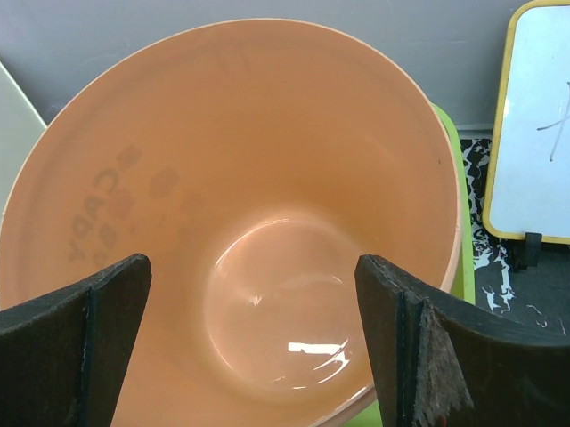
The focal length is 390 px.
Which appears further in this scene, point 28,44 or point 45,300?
point 28,44

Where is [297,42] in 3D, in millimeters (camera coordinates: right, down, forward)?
(8, -105, 236)

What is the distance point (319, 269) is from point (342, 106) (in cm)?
19.6

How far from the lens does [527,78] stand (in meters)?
0.349

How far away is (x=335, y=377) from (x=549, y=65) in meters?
0.338

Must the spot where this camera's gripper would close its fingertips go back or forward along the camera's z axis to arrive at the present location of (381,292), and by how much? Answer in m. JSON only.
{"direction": "back", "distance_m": 0.029}

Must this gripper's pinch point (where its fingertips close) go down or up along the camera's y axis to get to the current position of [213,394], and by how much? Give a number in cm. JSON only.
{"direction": "down", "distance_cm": 13.1}

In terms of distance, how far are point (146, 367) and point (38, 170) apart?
14.7 centimetres

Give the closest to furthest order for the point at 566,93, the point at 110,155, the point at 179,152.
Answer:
the point at 110,155 < the point at 179,152 < the point at 566,93

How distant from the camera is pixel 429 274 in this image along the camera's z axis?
0.174m

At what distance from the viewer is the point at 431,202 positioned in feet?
0.648

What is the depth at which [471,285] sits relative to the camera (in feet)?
1.024

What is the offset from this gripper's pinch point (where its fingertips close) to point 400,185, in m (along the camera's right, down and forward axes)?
(0.086, -0.037, 0.100)

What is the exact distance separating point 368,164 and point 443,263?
140 mm

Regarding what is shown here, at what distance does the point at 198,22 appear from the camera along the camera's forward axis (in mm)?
389

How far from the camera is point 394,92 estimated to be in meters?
0.209

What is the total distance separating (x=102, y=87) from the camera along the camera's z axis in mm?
237

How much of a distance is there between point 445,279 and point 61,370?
13.2cm

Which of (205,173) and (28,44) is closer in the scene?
(205,173)

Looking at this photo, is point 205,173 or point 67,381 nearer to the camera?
point 67,381

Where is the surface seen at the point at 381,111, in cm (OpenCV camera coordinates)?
(5.7, -6.0, 23.0)

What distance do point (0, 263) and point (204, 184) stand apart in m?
0.184

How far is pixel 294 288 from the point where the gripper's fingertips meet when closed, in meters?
0.261

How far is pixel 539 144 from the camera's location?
35.5 cm

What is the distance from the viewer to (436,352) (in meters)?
0.082

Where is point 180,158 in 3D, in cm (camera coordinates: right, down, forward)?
(-8.6, -4.5, 31.5)

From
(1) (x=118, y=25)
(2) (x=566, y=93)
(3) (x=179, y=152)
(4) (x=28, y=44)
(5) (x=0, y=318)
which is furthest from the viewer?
(4) (x=28, y=44)
